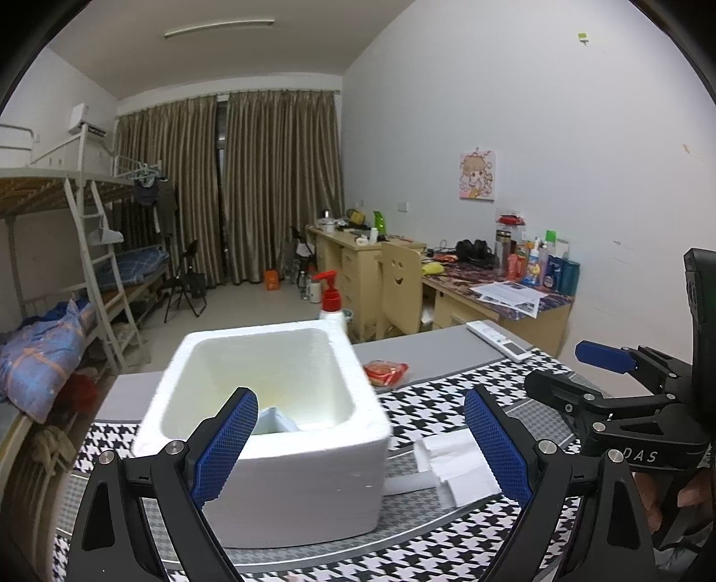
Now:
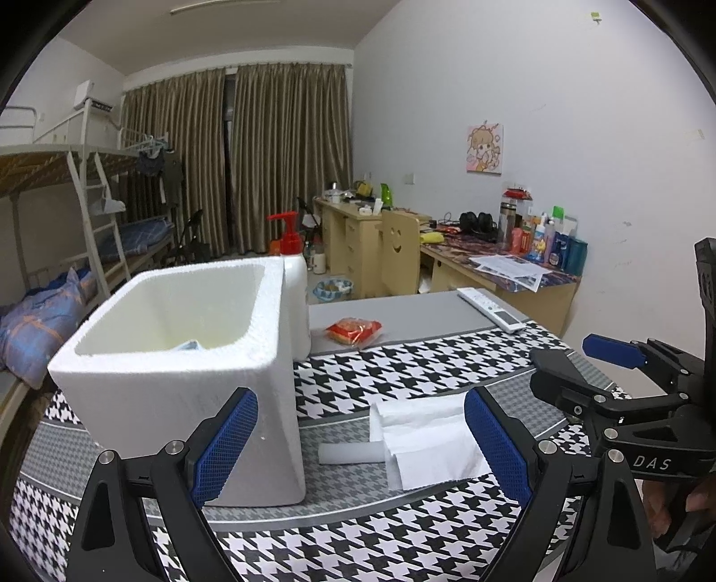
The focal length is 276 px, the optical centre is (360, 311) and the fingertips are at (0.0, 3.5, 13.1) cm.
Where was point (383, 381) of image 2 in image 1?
[418, 418]
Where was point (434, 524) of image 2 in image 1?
[481, 531]
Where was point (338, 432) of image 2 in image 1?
[390, 467]
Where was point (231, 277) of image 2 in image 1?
[291, 339]
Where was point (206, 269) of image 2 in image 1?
[268, 332]
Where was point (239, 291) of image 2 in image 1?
[300, 352]
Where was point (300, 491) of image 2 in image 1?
[377, 520]
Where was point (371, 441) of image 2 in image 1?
[420, 471]
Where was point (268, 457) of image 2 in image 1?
[367, 498]
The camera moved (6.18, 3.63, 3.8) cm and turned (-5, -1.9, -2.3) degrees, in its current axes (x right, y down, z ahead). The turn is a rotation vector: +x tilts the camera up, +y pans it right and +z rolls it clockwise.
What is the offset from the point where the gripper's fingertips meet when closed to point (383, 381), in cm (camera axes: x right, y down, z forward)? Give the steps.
In image 1: (418, 418)
Lens distortion: too large to triangulate
Estimated depth ≈ 34.6 cm
Right of the camera ≈ 3.0 cm
Down from the camera ≈ 9.0 cm
From the fingertips = (right, down, depth) - fingertips = (3.0, 9.0, 34.6) - (0.0, 3.5, 13.1) = (3.0, 5.5, 21.5) cm
Between the fingers? no
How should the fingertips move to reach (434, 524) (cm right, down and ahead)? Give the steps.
In image 1: (481, 531)
Lens distortion: too large to triangulate
Estimated depth ≈ 17.4 cm
Right of the camera ≈ 6.2 cm
Down from the camera ≈ 17.9 cm
From the fingertips = (right, down, depth) - fingertips = (6.2, 17.9, 17.4) - (0.0, 3.5, 13.1) = (6.2, 14.4, 4.3) cm
Between the fingers? no
